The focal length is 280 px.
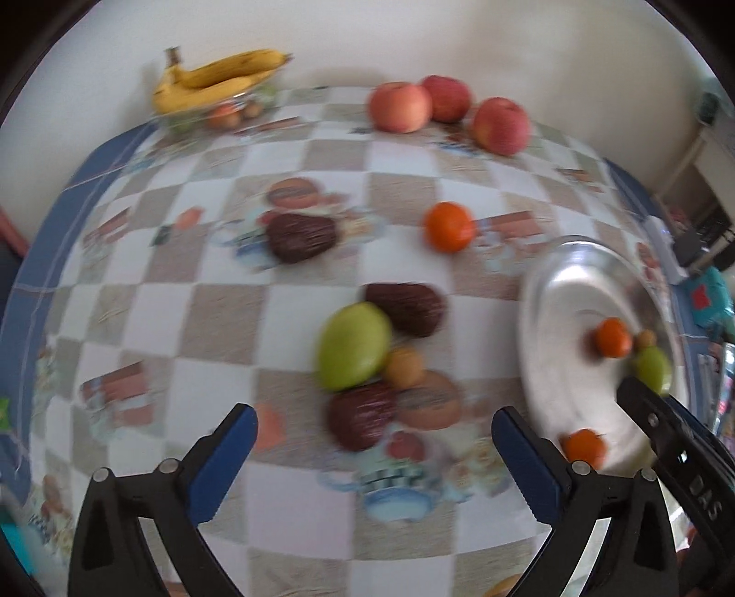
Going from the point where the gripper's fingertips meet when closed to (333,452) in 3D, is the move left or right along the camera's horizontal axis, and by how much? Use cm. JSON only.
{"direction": "left", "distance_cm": 2.2}

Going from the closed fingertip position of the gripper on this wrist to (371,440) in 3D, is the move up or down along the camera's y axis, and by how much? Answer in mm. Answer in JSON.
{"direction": "down", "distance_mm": 27}

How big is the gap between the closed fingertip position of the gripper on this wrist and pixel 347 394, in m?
0.019

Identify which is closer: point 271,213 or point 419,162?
point 271,213

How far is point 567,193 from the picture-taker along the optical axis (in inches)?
10.13

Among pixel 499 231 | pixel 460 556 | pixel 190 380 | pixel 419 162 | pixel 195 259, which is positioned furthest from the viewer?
pixel 419 162

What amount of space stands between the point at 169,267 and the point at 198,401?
12.1 centimetres

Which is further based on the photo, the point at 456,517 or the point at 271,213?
the point at 271,213

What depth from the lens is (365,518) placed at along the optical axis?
0.140m

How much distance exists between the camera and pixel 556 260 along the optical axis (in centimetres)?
19.2

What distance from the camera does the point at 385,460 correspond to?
0.508ft

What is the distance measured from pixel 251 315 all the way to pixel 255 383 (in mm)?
48

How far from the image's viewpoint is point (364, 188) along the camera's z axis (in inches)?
9.08

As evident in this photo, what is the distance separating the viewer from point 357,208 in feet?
0.733

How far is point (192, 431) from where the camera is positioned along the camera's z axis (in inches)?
5.90

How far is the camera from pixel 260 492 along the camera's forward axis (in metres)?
0.141

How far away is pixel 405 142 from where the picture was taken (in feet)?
0.873

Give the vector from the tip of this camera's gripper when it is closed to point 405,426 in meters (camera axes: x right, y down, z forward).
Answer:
(0.021, 0.029, 0.034)

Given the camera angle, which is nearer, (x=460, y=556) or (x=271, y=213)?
(x=460, y=556)

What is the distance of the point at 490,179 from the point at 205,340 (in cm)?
29.9

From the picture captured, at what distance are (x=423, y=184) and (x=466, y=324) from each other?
0.448 ft

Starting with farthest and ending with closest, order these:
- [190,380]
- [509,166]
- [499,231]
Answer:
[509,166]
[499,231]
[190,380]

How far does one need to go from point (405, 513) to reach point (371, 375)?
0.089 meters

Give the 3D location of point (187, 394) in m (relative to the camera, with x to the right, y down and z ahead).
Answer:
(-0.126, 0.049, 0.159)

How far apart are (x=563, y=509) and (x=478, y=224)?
0.741 ft

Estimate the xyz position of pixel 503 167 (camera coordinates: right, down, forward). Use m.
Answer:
(0.150, -0.178, 0.264)

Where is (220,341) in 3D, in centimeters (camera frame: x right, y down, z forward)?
(-10.4, 1.3, 17.5)
